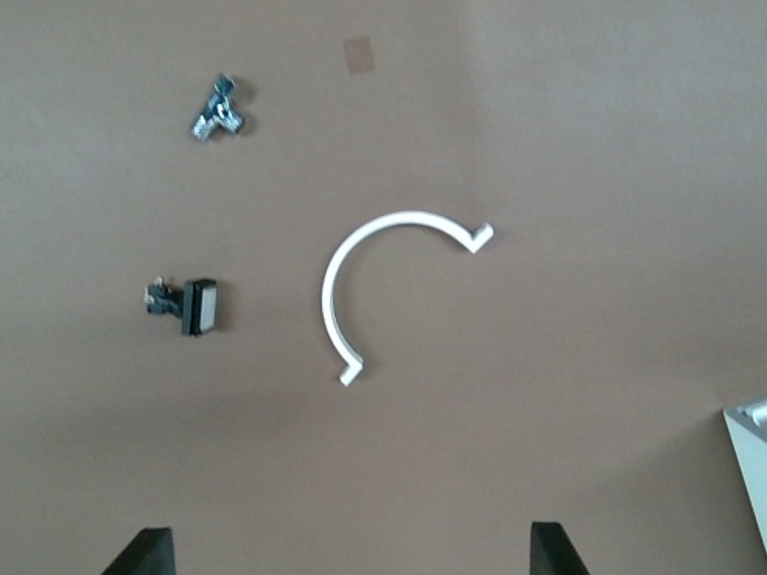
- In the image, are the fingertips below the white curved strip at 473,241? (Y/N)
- Y
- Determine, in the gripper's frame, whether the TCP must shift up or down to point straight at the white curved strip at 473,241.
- up
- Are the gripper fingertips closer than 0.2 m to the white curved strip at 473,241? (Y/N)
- N
